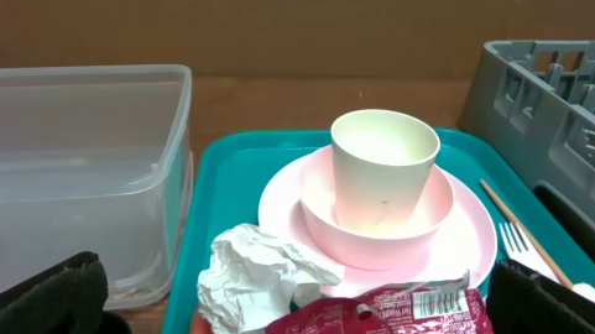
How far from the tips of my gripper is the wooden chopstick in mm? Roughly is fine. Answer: 317
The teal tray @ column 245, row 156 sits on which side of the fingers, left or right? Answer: left
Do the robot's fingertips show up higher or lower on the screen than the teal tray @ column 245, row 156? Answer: lower
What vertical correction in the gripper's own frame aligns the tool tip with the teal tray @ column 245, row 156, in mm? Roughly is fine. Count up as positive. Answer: -139
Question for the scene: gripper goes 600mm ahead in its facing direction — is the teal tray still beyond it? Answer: no
